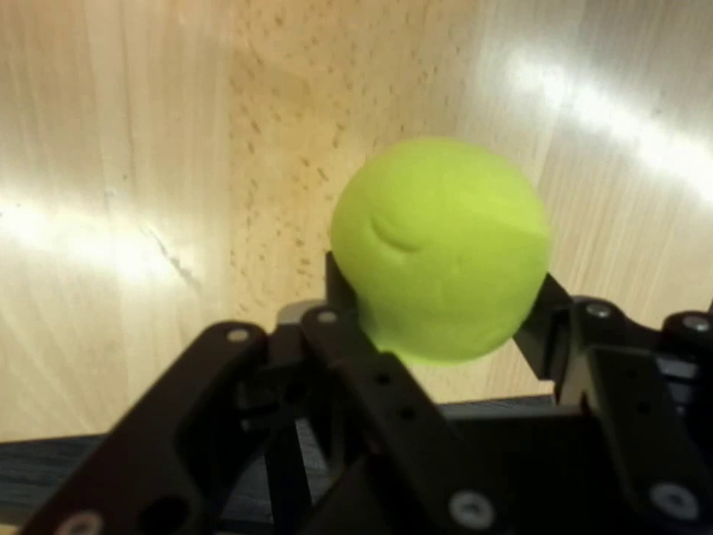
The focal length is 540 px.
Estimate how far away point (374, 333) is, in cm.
13.6
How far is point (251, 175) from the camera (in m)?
0.198
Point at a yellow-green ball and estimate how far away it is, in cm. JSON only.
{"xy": [441, 238], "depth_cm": 12.2}
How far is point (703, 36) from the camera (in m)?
0.214
